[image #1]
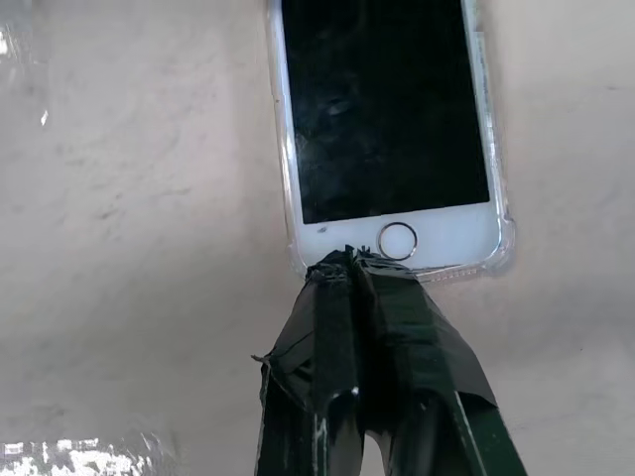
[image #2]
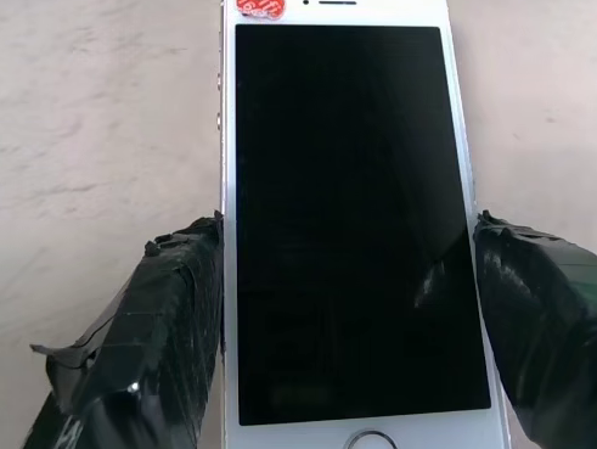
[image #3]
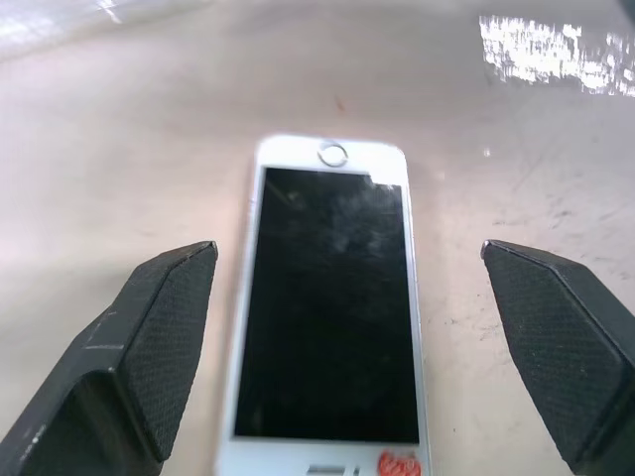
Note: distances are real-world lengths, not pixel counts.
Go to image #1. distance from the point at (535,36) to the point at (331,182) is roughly 6 cm
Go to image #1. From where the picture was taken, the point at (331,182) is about 11 cm away.
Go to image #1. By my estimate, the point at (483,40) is 10 cm from the camera.
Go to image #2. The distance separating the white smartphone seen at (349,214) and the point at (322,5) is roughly 5 cm.
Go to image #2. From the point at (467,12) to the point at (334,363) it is 10 cm.
